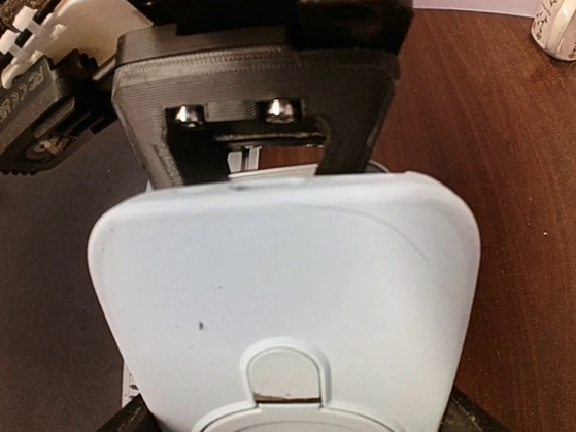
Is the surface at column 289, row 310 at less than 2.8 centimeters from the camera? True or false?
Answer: false
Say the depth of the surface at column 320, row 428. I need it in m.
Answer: 0.071 meters
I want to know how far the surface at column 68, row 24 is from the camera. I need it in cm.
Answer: 8.1 centimeters
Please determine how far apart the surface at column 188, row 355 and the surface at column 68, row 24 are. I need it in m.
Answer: 0.099 meters
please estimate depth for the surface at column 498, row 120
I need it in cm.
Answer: 33.9 centimeters
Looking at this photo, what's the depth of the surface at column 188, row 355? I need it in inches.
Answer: 2.6 inches
